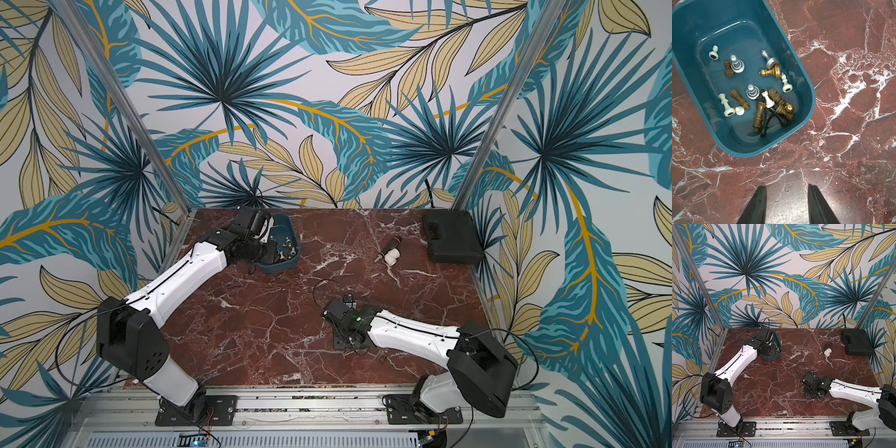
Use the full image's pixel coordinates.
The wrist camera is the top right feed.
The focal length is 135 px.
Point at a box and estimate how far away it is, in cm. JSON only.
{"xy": [682, 43], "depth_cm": 22.7}
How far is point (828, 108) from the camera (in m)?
0.281
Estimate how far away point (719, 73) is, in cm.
26.1
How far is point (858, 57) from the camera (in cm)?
30.0
